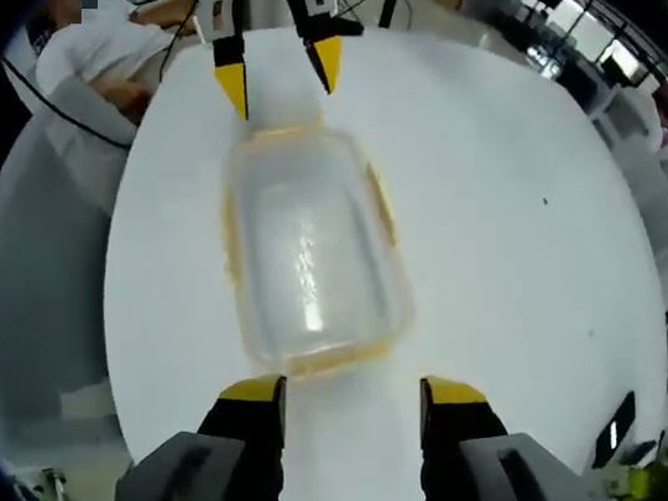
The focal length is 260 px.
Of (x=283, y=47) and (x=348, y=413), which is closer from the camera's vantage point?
(x=348, y=413)

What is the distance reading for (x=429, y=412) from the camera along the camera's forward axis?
0.07 metres

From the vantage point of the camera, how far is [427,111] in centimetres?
32.0

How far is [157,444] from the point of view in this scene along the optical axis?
0.16 meters

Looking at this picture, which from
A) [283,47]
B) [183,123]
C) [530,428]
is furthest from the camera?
[283,47]

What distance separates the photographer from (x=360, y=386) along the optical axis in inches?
7.80

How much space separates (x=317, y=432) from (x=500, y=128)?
48.3cm

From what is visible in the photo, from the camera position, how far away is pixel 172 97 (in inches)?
12.29

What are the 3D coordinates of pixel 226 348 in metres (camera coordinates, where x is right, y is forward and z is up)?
(-0.093, 0.201, -0.083)

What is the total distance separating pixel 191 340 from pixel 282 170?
19.1 cm

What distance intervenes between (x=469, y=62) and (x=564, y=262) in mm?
474

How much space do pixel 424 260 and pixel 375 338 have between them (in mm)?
88

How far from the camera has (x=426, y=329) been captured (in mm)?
218

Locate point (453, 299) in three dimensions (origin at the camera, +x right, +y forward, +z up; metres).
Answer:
(0.114, 0.229, -0.047)

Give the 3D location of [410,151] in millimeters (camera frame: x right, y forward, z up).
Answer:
(89, 288, 119)

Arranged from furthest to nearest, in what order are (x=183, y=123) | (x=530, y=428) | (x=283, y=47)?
(x=283, y=47), (x=183, y=123), (x=530, y=428)

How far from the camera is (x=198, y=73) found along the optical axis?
0.34 meters

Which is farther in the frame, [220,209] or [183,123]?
[183,123]

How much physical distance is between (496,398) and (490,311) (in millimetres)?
94

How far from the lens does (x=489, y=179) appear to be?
28.7 centimetres

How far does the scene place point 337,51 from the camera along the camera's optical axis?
157mm

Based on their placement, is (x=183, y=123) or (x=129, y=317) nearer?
(x=129, y=317)

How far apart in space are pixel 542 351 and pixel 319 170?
12.88 inches
